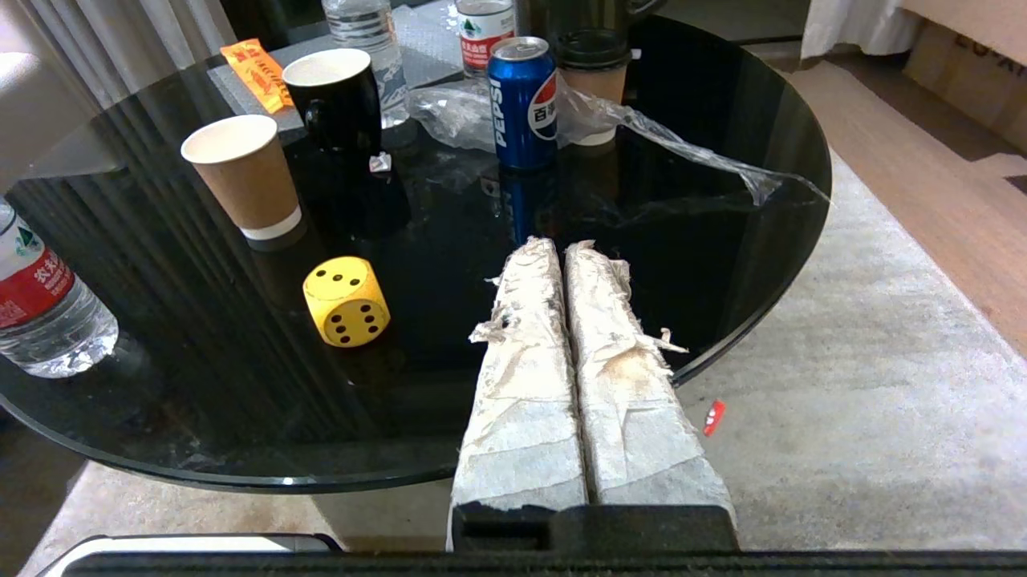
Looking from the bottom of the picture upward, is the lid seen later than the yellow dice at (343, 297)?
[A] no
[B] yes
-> [B]
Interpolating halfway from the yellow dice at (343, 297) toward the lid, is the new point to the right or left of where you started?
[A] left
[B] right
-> [B]
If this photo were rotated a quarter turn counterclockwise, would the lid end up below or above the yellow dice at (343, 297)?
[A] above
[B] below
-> [A]
